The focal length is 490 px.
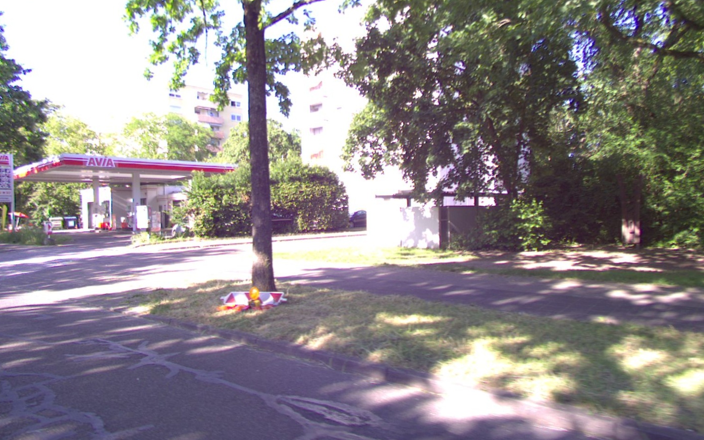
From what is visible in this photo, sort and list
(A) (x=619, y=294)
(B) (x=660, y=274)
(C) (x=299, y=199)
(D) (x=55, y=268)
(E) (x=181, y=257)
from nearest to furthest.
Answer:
(A) (x=619, y=294) < (B) (x=660, y=274) < (D) (x=55, y=268) < (E) (x=181, y=257) < (C) (x=299, y=199)

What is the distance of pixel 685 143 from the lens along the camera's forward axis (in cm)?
2002

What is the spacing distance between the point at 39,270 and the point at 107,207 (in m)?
40.1

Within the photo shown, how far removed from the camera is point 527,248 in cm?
1601

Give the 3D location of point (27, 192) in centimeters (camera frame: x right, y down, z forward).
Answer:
(-4116, -329, 5991)

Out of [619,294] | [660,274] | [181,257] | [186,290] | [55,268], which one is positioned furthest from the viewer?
[181,257]

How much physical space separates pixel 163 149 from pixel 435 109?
6461 centimetres

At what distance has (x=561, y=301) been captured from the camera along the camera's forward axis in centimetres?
792

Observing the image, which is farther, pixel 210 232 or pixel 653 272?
pixel 210 232

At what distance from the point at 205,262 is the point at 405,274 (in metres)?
7.78

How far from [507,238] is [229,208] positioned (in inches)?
628

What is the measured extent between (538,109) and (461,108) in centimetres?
477

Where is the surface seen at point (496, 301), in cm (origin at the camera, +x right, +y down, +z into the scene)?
(232, 127, 819)

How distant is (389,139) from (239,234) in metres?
13.2

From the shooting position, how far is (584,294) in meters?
8.40

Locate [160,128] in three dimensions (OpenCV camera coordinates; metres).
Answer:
(-30.07, -13.89, 75.32)

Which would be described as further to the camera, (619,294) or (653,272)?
(653,272)

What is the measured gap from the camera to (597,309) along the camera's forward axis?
7415 mm

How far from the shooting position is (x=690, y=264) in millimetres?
13643

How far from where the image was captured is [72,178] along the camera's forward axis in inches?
1587

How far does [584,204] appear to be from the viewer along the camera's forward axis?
18.7m

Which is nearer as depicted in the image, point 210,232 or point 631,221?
point 631,221

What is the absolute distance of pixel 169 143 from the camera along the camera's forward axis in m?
69.7
